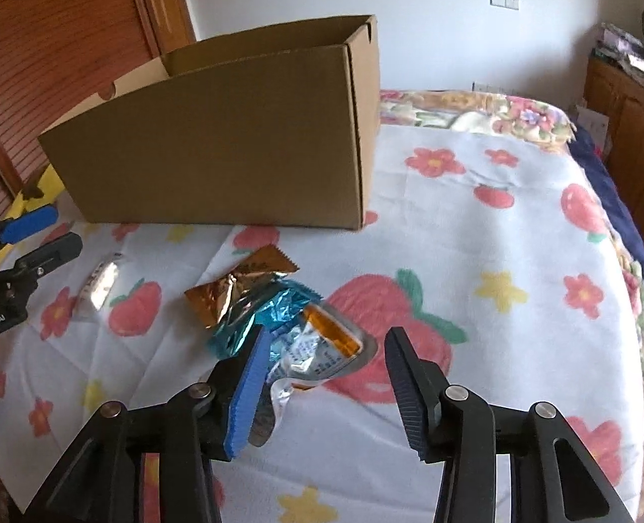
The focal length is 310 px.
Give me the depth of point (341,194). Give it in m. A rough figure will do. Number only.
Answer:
0.18
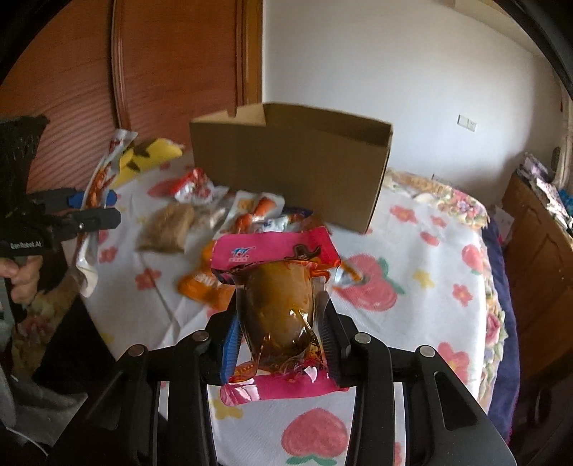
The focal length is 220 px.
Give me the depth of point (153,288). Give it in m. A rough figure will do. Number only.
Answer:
0.21
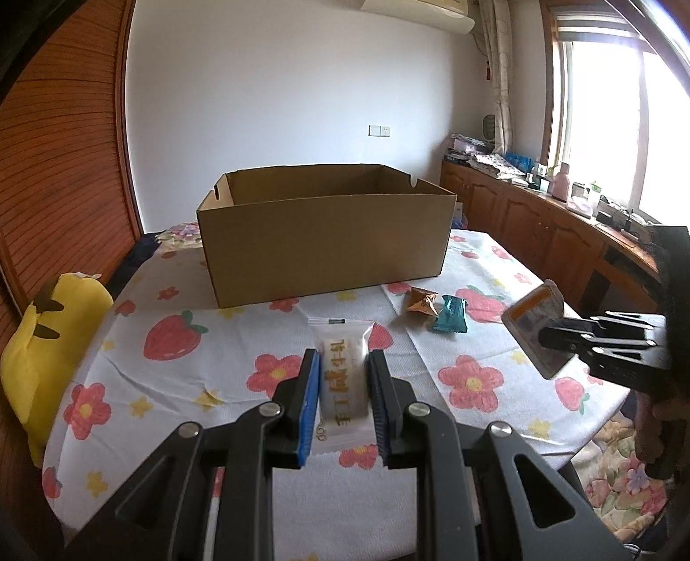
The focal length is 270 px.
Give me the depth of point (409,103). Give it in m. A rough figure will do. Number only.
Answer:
1.72
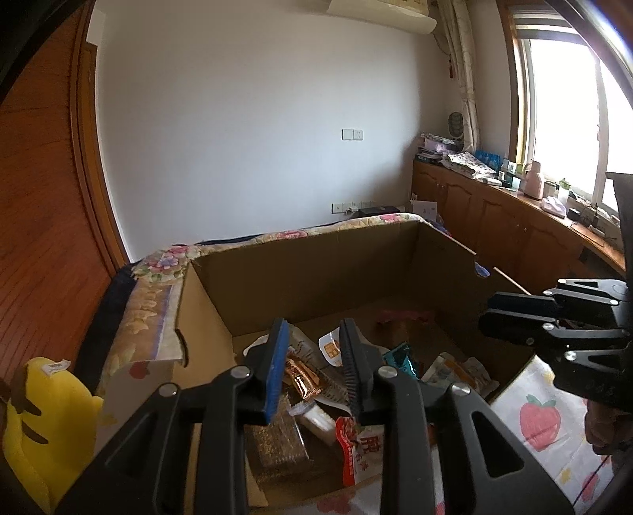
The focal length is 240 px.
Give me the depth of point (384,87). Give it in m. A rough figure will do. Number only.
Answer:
1.47
